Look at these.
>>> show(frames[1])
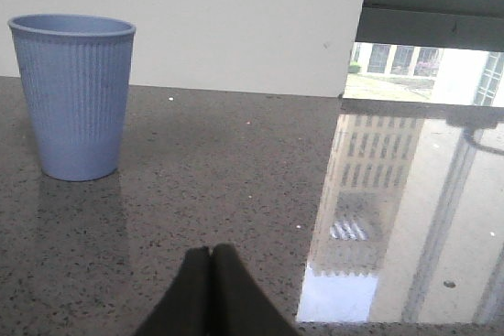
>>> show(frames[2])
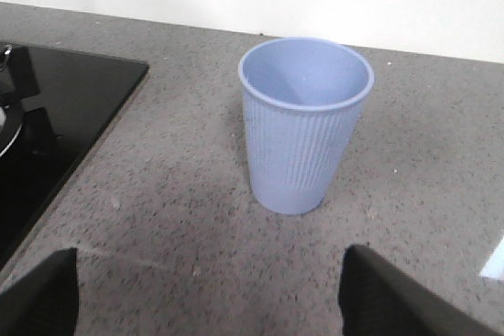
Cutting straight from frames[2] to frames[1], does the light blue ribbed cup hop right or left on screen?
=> Left
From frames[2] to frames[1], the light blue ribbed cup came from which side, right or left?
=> Right
